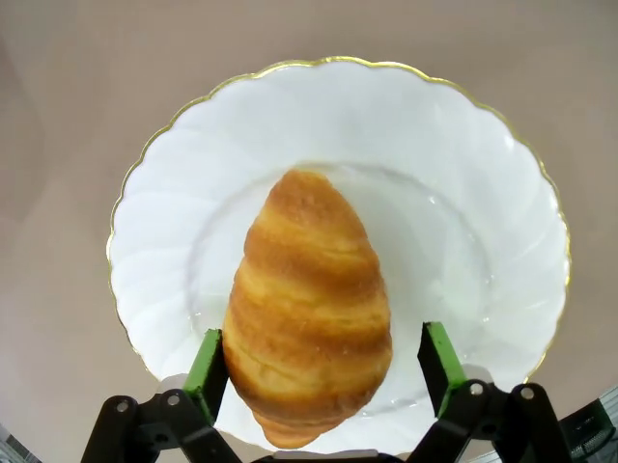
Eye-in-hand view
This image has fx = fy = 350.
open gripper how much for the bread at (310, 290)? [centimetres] 6.1 cm
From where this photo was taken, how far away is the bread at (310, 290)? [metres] 0.114 m
